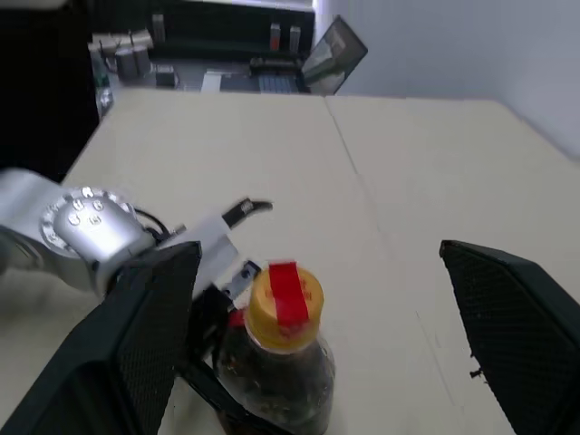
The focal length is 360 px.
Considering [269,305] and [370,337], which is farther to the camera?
[370,337]

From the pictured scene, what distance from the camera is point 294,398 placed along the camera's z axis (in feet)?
0.560

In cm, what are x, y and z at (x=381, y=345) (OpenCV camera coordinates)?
(8.6, 11.5, 31.6)

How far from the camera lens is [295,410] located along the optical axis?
0.572ft

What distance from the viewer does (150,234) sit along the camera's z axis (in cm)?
25.0

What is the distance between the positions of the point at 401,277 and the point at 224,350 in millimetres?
249

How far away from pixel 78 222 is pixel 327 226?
27.2 cm

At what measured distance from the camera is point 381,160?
55.2 cm

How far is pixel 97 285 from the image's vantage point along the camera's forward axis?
0.232m

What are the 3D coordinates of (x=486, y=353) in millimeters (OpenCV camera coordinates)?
(48, 32, 83)

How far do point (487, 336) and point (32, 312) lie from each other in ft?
1.196

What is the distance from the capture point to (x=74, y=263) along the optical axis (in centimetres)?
23.2

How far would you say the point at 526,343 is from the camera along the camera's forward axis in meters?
0.069

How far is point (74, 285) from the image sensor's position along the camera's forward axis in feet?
0.825

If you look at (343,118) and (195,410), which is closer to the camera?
(195,410)

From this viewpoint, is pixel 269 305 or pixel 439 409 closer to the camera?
pixel 269 305

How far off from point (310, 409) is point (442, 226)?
0.336 metres

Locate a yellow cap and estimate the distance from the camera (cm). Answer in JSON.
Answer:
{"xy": [284, 299], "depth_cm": 14.5}
